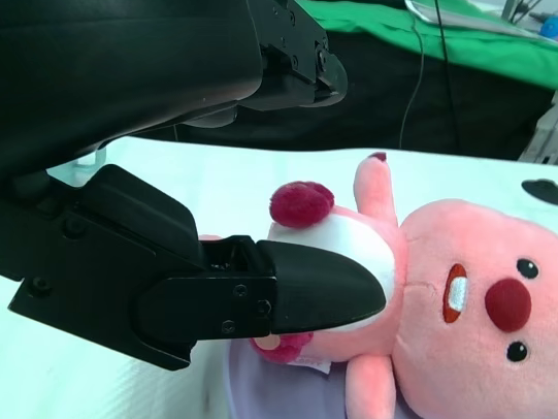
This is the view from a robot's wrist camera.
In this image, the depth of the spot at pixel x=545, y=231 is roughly 22.0 centimetres.
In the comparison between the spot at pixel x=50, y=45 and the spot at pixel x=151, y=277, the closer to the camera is the spot at pixel x=50, y=45.
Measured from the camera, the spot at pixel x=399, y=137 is 82.3 centimetres away.
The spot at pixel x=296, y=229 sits 22.5 centimetres from the camera.
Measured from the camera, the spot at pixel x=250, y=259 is 9.5 centimetres away.
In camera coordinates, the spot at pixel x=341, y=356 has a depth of 22.7 centimetres.
